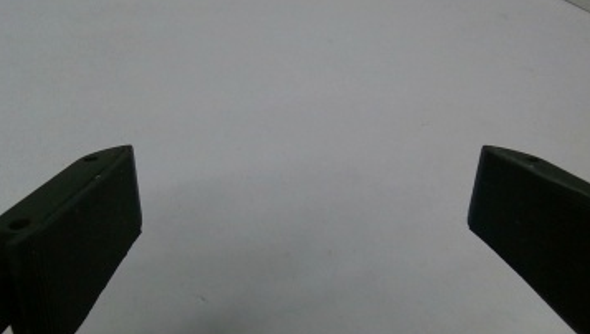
the surface at x=104, y=42 depth (from camera): 19.5 centimeters.
the surface at x=275, y=65 depth (from camera): 21.1 centimeters.
the surface at x=57, y=187 depth (from camera): 6.9 centimeters.
